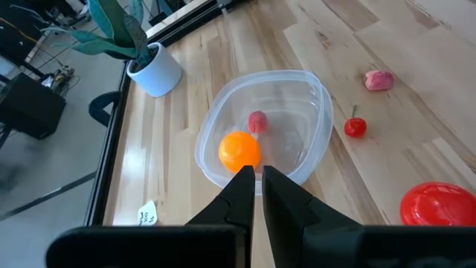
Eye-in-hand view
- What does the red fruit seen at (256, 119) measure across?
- 2.7cm
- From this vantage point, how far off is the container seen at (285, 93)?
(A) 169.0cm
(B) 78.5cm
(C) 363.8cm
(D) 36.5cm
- (D)
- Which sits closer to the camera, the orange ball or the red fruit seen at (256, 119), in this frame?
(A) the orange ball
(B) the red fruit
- (A)
